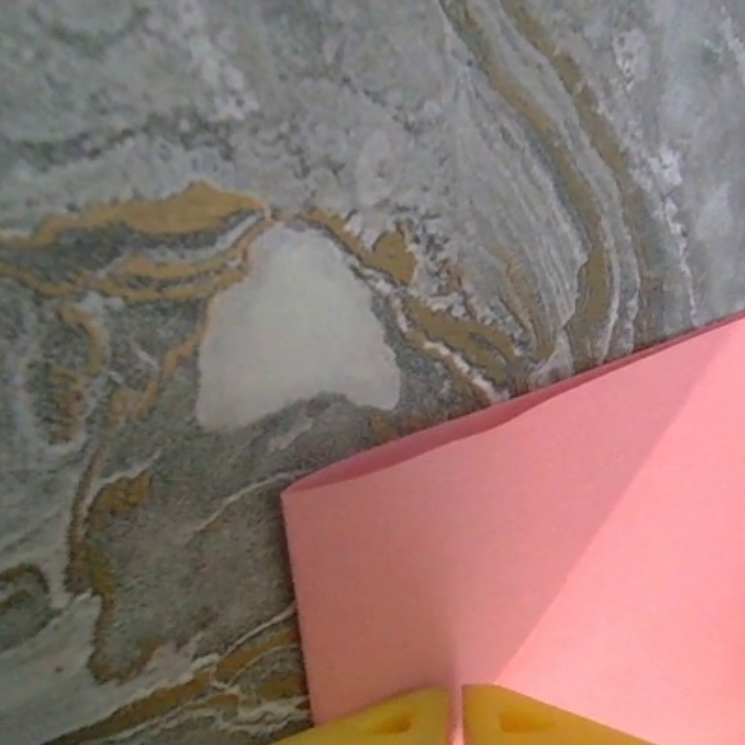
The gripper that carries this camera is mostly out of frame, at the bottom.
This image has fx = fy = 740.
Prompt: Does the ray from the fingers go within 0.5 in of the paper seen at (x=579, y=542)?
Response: Nope

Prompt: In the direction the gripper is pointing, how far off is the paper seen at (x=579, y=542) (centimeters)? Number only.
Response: 1.8

